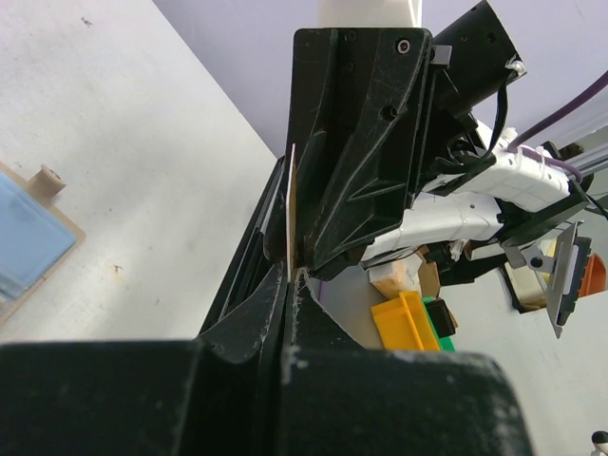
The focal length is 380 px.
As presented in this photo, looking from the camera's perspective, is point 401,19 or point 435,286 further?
point 435,286

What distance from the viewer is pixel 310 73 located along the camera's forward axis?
0.621ft

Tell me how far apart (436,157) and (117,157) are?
32.0cm

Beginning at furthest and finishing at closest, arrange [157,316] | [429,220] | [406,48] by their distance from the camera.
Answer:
[429,220], [157,316], [406,48]

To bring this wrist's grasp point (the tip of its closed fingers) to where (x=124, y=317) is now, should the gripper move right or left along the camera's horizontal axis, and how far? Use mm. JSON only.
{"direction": "left", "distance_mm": 152}

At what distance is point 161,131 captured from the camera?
471 millimetres

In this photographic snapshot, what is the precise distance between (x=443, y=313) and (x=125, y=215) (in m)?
0.69

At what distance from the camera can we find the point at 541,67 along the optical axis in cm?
62.4

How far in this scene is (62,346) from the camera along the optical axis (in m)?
0.03

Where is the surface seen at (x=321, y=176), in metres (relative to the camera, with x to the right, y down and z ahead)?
(0.010, -0.029, 0.194)

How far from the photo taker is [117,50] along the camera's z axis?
1.527ft

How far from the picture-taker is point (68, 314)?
0.953 feet

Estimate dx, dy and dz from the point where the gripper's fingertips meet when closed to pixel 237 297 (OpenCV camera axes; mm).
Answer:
(-75, 64, 313)

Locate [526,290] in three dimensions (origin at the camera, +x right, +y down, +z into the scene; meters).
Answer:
(1.398, 0.360, 2.303)

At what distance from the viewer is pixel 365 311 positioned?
2.512 ft

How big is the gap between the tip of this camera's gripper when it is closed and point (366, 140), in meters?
0.07

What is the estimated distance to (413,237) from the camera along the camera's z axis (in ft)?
1.55

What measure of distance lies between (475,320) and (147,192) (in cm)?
251.5

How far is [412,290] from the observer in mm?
842

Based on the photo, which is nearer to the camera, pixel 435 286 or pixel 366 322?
pixel 366 322

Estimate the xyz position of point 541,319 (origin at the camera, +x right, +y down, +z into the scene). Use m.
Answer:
(1.476, 0.538, 2.274)

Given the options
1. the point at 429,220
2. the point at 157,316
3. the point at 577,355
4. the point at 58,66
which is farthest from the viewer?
the point at 577,355

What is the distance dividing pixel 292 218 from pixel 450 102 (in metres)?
0.17

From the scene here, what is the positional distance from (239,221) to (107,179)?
0.20 meters

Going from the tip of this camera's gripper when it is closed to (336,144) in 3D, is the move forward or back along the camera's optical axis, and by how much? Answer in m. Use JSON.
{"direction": "forward", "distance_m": 0.047}

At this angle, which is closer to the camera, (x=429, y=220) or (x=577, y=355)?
(x=429, y=220)

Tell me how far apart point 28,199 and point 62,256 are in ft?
0.17
